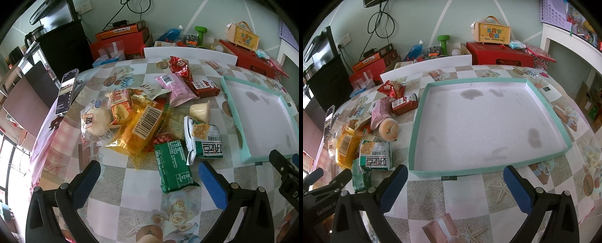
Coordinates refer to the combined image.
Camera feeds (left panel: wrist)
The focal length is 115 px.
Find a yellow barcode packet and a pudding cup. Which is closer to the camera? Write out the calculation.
Yellow barcode packet: pixel (144, 125), depth ≈ 15.6 cm
Pudding cup: pixel (201, 112), depth ≈ 18.5 cm
Compare the depths: 15.6 < 18.5
Answer: yellow barcode packet
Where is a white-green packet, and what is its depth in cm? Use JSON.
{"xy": [205, 138], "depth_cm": 14.9}
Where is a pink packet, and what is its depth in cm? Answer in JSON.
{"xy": [173, 88], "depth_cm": 22.1}
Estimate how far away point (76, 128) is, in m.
0.225
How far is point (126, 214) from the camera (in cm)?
13.7
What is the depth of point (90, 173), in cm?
8.3
